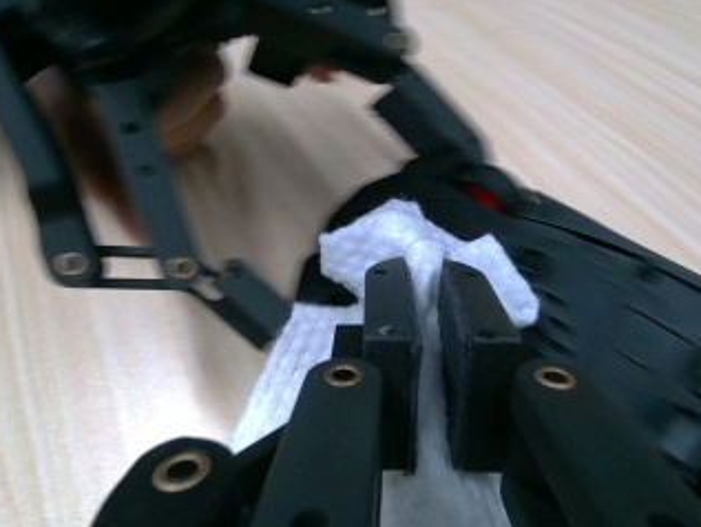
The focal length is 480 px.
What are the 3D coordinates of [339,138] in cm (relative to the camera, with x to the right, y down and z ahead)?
(-0.4, -5.4, 20.7)

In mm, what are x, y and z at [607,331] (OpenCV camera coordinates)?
(55, 15, 101)

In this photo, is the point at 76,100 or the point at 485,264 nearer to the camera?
the point at 485,264

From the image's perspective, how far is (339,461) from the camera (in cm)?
5.2

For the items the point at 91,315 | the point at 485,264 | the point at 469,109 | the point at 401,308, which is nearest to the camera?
the point at 401,308

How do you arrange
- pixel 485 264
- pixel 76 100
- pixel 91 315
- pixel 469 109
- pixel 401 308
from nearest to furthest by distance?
1. pixel 401 308
2. pixel 485 264
3. pixel 76 100
4. pixel 91 315
5. pixel 469 109

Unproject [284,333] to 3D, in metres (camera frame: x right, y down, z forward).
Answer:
(-0.015, 0.016, 0.109)

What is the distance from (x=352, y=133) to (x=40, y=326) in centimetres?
13.7

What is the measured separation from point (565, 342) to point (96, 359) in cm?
13.7

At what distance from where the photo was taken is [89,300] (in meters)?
0.168

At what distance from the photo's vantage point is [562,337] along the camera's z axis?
9.0 centimetres

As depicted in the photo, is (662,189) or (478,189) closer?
(478,189)

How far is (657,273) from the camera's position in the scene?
10.7cm

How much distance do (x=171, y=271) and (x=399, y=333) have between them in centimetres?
6.5

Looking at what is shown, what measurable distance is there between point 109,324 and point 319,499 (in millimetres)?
137

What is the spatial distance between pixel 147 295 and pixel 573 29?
0.789 ft

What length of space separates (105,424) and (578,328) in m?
0.129

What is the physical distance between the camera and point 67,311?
166 millimetres

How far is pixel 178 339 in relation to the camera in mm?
155

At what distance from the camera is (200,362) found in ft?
0.491

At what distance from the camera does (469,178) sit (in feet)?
0.451

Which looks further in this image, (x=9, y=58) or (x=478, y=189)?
(x=478, y=189)

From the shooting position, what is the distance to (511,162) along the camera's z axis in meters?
0.188
